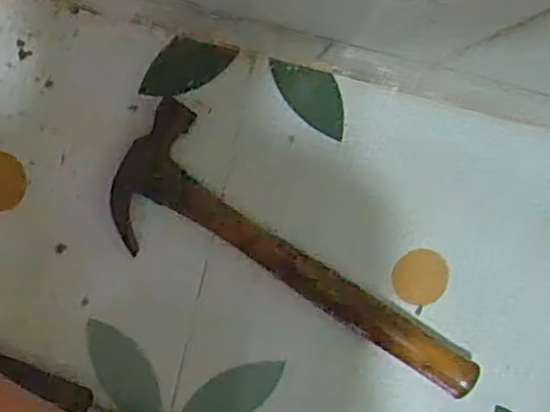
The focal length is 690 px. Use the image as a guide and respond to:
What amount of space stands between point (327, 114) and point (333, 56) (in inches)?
1.50

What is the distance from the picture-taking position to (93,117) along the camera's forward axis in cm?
45.7

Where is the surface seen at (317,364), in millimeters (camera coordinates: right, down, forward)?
(30, 112, 485)

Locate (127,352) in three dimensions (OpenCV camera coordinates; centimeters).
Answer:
(-10.4, 10.2, 47.6)

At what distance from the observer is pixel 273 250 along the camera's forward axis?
474 mm

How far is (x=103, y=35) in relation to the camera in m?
0.45

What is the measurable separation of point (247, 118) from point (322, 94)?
53 mm

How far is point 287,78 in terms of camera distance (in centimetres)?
46.2

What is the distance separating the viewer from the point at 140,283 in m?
0.47

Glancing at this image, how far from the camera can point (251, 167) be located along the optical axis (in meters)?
0.47

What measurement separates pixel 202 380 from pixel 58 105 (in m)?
0.21

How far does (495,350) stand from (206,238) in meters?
0.23

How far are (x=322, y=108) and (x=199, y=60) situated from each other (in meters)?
0.09

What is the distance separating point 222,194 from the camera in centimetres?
47.0

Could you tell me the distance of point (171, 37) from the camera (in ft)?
1.49

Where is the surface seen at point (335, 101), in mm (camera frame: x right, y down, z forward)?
(41, -70, 466)

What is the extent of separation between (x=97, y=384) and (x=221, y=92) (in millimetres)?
219

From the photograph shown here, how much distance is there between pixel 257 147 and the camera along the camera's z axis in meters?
0.47
